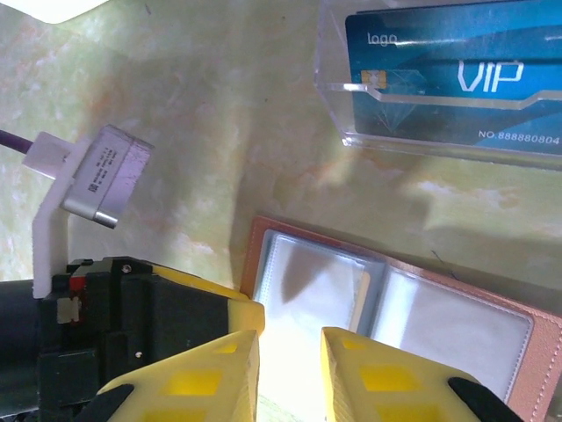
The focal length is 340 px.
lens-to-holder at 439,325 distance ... 0.15 m
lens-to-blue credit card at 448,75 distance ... 0.13 m
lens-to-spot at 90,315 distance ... 0.13 m
